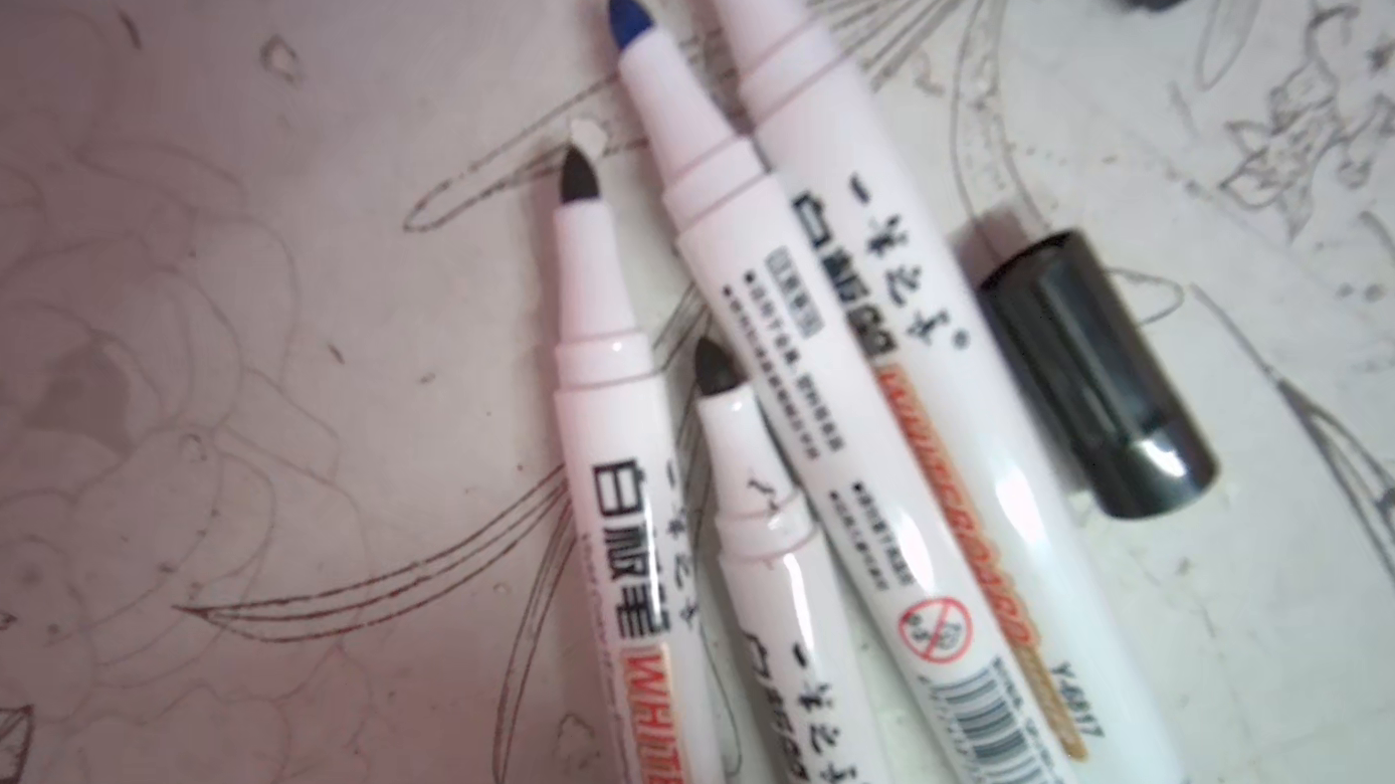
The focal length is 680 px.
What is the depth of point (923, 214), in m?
0.08
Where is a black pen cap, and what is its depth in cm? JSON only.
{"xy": [1093, 379], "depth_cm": 8.4}
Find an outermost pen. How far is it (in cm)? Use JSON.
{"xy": [623, 556], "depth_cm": 8.3}
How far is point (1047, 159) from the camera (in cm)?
9.0
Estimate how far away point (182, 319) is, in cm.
8.4
